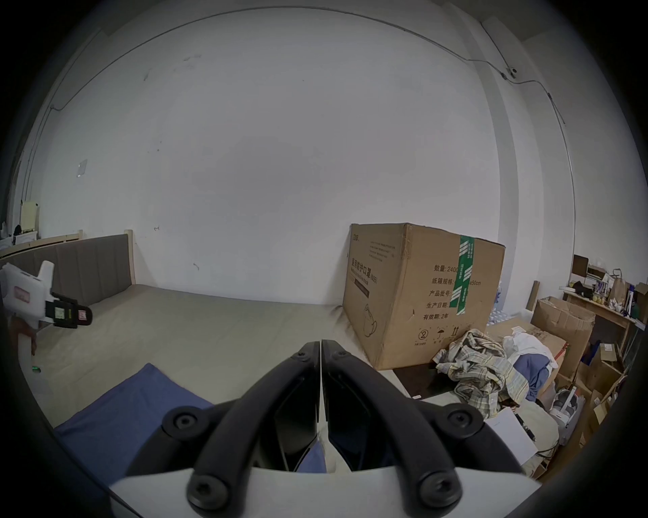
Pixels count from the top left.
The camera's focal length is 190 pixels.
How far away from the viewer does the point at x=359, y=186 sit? Approx. 105.6 centimetres
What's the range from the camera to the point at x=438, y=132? Approx. 103.5 centimetres
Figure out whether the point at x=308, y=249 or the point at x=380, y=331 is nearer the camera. The point at x=380, y=331
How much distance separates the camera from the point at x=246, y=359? Approx. 55.5 centimetres
